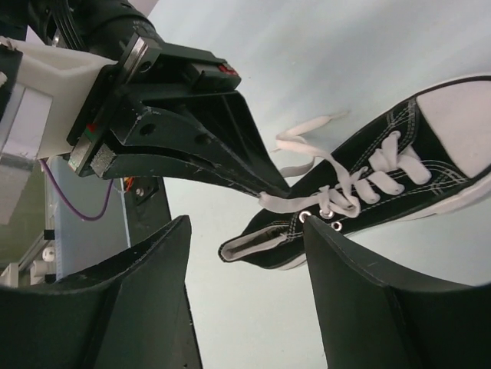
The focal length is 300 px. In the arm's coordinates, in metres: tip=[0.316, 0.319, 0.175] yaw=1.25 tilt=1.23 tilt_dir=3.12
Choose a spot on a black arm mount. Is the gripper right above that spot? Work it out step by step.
Black arm mount: at (164, 113)
Where the gripper would land: (362, 236)
Gap right in the picture ~ -0.011 m
Gap up in the picture ~ 0.045 m
Picture right, in the arm's axes = (cos(yaw), sin(yaw)) = (cos(1.25), sin(1.25)) = (0.315, 0.949)
Picture up, in the arm's axes = (-sin(yaw), cos(yaw)) = (-0.949, 0.315)
Move = gap right * picture right + gap up * picture up = -0.011 * (0.315, 0.949) + 0.045 * (-0.949, 0.315) = (-0.046, 0.004) m
Goal = tip + move = (0.316, 0.319) + (-0.046, 0.004) = (0.270, 0.323) m
Length of the move = sqrt((-0.046)**2 + 0.004**2) = 0.046 m
Lined up (within 0.02 m)? 0.046 >= 0.02, so no
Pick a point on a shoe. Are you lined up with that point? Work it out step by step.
Shoe: at (416, 163)
Where the gripper would land: (362, 236)
Gap right in the picture ~ 0.062 m
Gap up in the picture ~ 0.039 m
Picture right, in the arm's axes = (cos(yaw), sin(yaw)) = (cos(1.25), sin(1.25)) = (0.315, 0.949)
Picture up, in the arm's axes = (-sin(yaw), cos(yaw)) = (-0.949, 0.315)
Move = gap right * picture right + gap up * picture up = 0.062 * (0.315, 0.949) + 0.039 * (-0.949, 0.315) = (-0.017, 0.071) m
Goal = tip + move = (0.316, 0.319) + (-0.017, 0.071) = (0.299, 0.390) m
Length of the move = sqrt((-0.017)**2 + 0.071**2) = 0.073 m
Lined up (within 0.02 m)? 0.073 >= 0.02, so no
